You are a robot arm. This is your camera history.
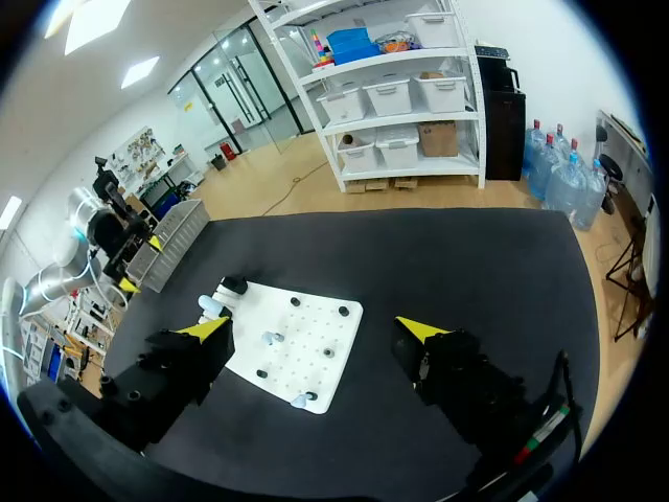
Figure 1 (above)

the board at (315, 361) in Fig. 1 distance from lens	0.26m.
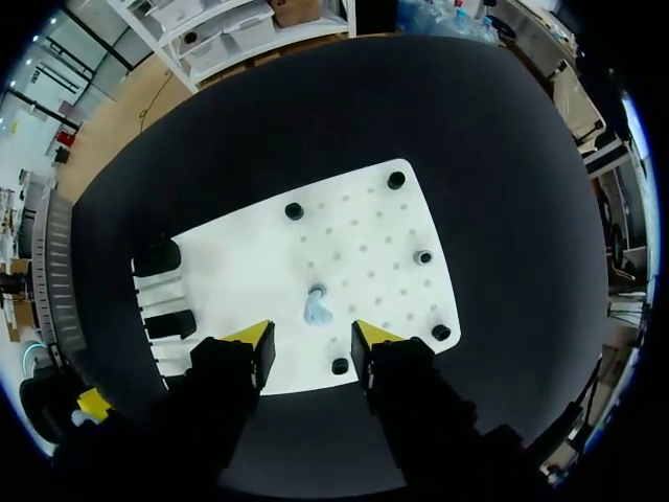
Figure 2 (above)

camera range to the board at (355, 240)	0.16m.
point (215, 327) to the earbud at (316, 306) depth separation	0.03m.
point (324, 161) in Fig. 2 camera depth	0.17m.
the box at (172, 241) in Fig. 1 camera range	0.55m.
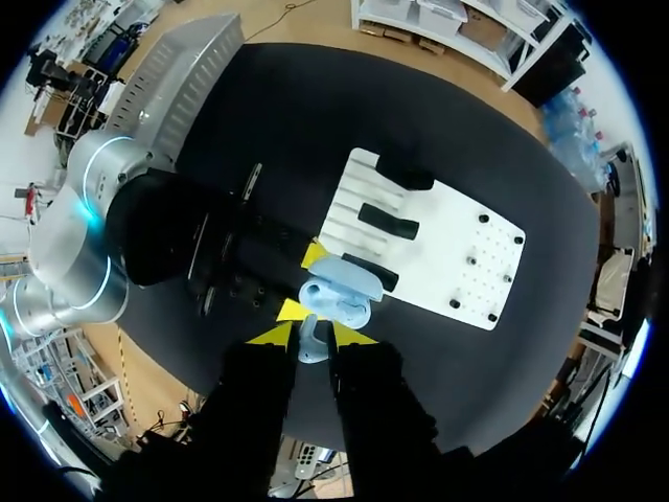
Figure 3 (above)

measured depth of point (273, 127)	0.27m.
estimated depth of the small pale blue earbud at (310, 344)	0.10m.
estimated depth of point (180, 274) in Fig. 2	0.17m.
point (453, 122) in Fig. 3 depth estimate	0.25m.
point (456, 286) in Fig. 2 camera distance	0.15m.
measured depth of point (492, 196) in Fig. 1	1.18m.
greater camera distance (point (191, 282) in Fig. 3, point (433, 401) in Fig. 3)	Point (433, 401) in Fig. 3.
